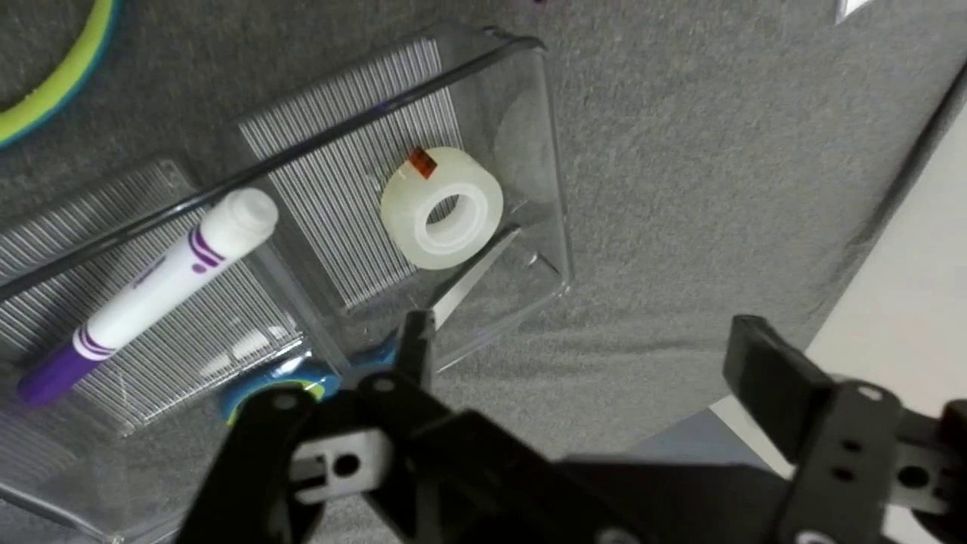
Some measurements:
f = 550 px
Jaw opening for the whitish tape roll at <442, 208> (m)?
0.056

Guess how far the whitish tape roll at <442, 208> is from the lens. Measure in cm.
26.8

